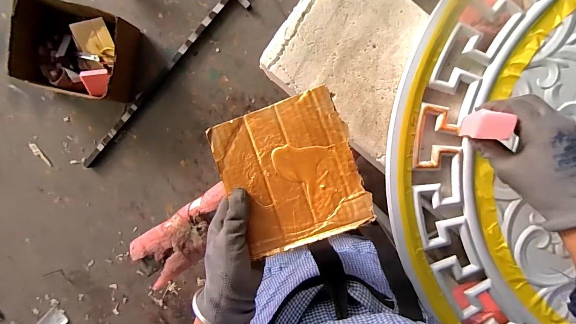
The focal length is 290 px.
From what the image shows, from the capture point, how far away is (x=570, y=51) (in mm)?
396

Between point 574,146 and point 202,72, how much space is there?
4.248 ft

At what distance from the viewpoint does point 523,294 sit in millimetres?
422

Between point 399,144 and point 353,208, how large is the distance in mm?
142

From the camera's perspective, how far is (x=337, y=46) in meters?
0.43

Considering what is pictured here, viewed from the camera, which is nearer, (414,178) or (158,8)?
(414,178)

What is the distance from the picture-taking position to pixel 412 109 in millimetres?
408

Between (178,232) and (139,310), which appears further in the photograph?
(139,310)

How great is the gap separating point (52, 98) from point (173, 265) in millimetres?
1324

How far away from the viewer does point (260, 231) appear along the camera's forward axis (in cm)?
33.8

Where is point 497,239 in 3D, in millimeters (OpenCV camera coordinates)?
(298, 111, 418)

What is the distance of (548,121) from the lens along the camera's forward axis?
29.2 centimetres

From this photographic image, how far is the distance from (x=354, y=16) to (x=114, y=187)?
1.36 m

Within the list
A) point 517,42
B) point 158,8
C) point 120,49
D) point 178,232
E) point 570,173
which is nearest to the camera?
point 570,173

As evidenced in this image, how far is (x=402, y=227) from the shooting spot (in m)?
0.41

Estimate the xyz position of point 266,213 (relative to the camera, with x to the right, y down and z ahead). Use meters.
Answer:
(-0.025, 0.060, 0.338)

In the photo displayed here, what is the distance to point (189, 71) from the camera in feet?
4.35

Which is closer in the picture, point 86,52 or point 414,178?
point 414,178

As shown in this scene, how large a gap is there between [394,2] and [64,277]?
6.112 ft

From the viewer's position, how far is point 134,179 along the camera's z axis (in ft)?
4.53

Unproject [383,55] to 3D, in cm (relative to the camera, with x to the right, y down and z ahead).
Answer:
(13.8, -15.3, 42.4)

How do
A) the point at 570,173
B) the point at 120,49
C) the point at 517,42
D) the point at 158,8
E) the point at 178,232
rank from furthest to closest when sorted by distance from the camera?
the point at 158,8 > the point at 120,49 > the point at 178,232 > the point at 517,42 > the point at 570,173

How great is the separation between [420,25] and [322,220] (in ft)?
1.03
